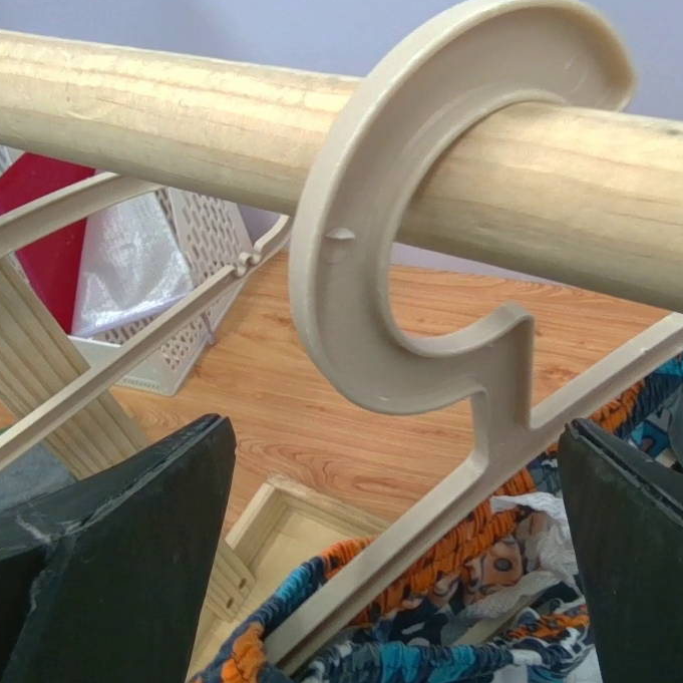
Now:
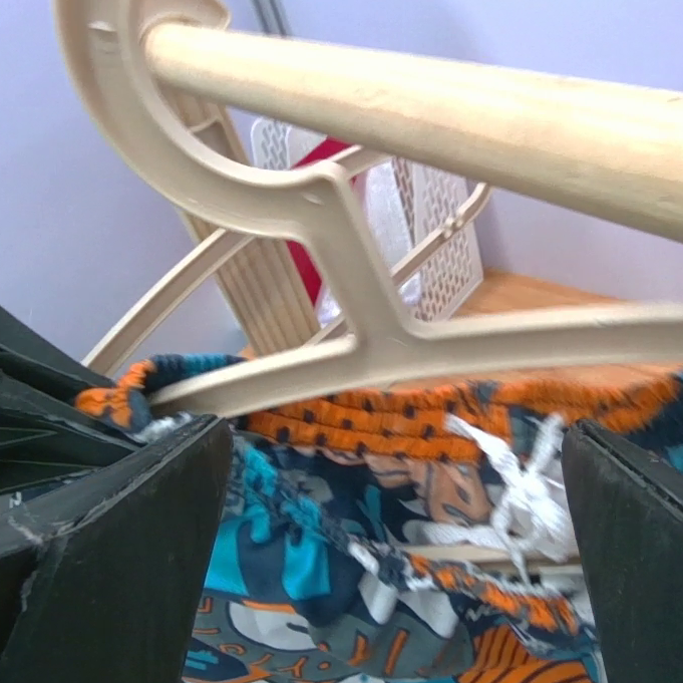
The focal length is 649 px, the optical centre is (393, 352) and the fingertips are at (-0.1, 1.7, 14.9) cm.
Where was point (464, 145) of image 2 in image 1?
[231, 170]
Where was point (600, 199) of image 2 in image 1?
[405, 226]
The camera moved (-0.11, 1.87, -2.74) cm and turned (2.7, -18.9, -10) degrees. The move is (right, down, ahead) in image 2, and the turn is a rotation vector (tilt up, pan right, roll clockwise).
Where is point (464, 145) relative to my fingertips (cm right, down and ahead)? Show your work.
Same point in image 1: (231, 170)
Lens distortion: small
With the camera's turn undone = (231, 170) rotated by (-2.7, 18.9, 10) degrees = (478, 200)
Shift in y = 200 - 145 = 55 px
Pixels from centre = 200 - 352 = -152 px
Depth = (focal length × move down - pixels from centre × move ahead) / shift = (649 × 1.87 - (-152) × (-2.74)) / 55 = (1213.63 - 416.48) / 55 = 797.15 / 55 = 14.5 cm
Right of the camera = (x - centre x) × depth / focal length = (464 - 393) × 14.5 / 649 = 1.6 cm
Down from the camera = (y - centre y) × depth / focal length = (145 - 352) × 14.5 / 649 = -4.6 cm
Offset = (right, down, depth) - fingertips = (1.6, -4.6, 14.5) - (-0.1, 1.7, 14.9) = (1.7, -6.3, -0.4) cm
Is that point where the fingertips would close? no
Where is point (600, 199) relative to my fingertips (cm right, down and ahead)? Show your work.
Same point in image 1: (405, 226)
Lens distortion: small
With the camera's turn undone = (405, 226) rotated by (-2.7, 18.9, 10) degrees = (648, 274)
Shift in y = 274 - 199 = 75 px
Pixels from centre = 274 - 352 = -78 px
Depth = (focal length × move down - pixels from centre × move ahead) / shift = (649 × 1.87 - (-78) × (-2.74)) / 75 = (1213.63 - 213.72) / 75 = 999.91 / 75 = 13.3 cm
Right of the camera = (x - centre x) × depth / focal length = (600 - 393) × 13.3 / 649 = 4.2 cm
Down from the camera = (y - centre y) × depth / focal length = (199 - 352) × 13.3 / 649 = -3.1 cm
Offset = (right, down, depth) - fingertips = (4.2, -3.1, 13.3) - (-0.1, 1.7, 14.9) = (4.3, -4.8, -1.6) cm
Is that point where the fingertips would close? no
